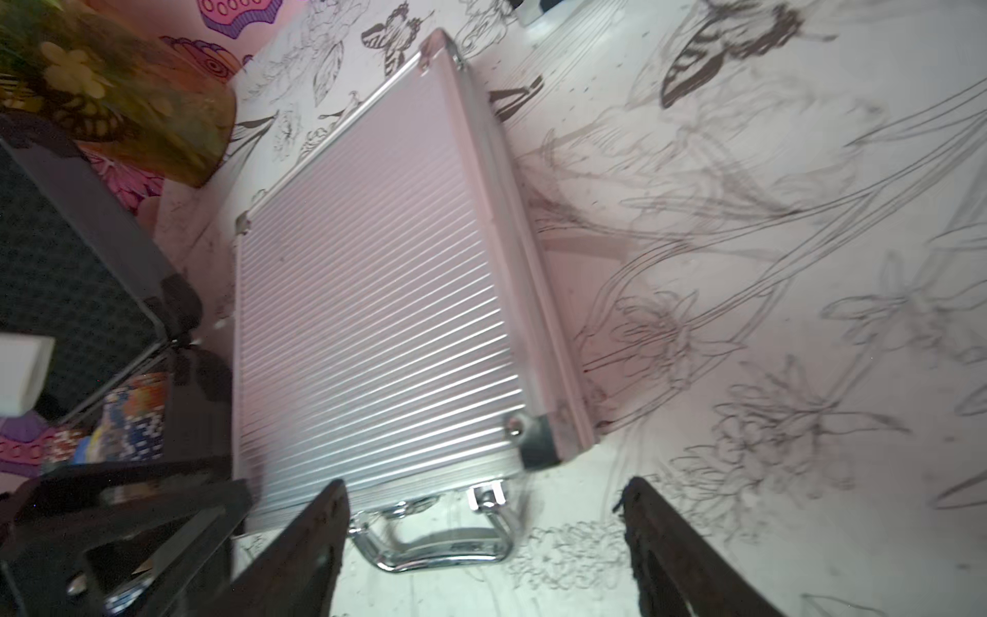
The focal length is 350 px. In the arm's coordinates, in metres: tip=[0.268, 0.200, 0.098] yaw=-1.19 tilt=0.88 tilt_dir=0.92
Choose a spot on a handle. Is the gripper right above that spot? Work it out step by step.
Handle: at (443, 544)
Going straight down, the gripper lands at: (531, 480)
Offset right in the picture ~ -0.082 m
Offset up in the picture ~ -0.050 m
Picture right, in the arm's axes = (cos(yaw), sin(yaw)) = (cos(-1.19), sin(-1.19)) = (0.372, -0.928)
Picture up, in the arm's axes = (-sin(yaw), cos(yaw)) = (0.928, 0.372)
Move = offset right * picture right + offset up * picture up = -0.082 * (0.372, -0.928) + (-0.050) * (0.928, 0.372) = (-0.077, 0.057) m
Target = tip + move = (0.268, 0.200) + (-0.077, 0.057) = (0.191, 0.257) m
Distance to move = sqrt((-0.077)**2 + 0.057**2) = 0.096 m
Lined up (within 0.02 m)? 0.096 >= 0.02, so no
